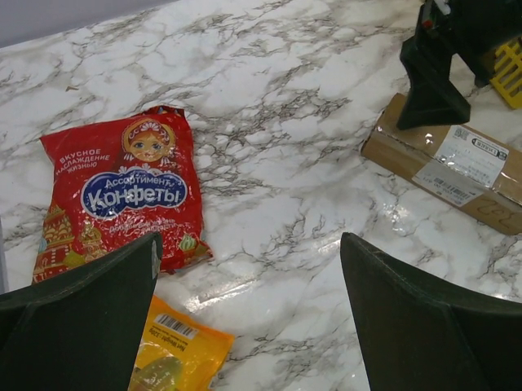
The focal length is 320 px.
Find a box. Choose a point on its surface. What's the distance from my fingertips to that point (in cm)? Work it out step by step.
Where the fingertips would meet: pixel (249, 239), depth ≈ 14.9 cm
Box: pixel (471, 171), depth ≈ 38.9 cm
Ahead = object depth - fingertip depth = 38.9 - 14.9 = 24.0 cm
Right of the fingertips ≈ 26.3 cm
Down from the fingertips ≈ -5.3 cm
Distance = √(ahead² + right² + down²) = √(24.0² + 26.3² + (-5.3)²) = 36.0 cm
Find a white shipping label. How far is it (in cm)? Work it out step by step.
Position in the image: (466, 152)
Edges: (444, 141), (501, 170)
Size in the image = √((501 - 444)² + (170 - 141)²) = 64 px
Actual size ≈ 7.5 cm
Distance from the camera = focal length × actual size / size in the image = 320 × 7.5 / 64 = 37.5 cm
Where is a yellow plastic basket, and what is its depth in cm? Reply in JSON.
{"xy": [506, 81], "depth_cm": 49.7}
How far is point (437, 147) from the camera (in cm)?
40.0
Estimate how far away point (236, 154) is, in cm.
48.2
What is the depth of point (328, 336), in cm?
39.2
